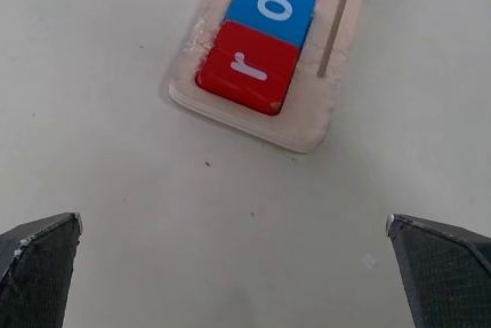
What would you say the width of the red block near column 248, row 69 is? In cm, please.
3.1 centimeters
